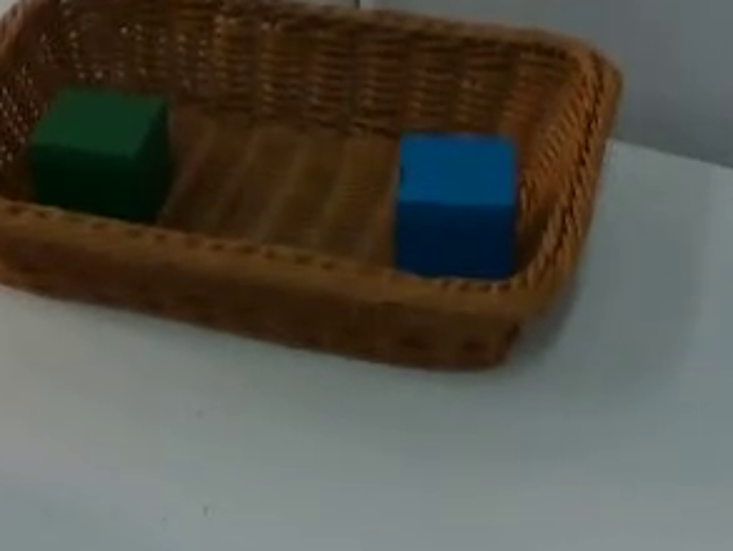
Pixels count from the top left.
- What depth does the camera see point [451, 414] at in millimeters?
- Roughly 624 mm.
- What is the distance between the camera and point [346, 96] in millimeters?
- Roughly 743 mm.
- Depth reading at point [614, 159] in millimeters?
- Roughly 759 mm.
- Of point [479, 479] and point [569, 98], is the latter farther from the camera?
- Yes.
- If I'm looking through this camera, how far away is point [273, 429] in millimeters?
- Roughly 614 mm.
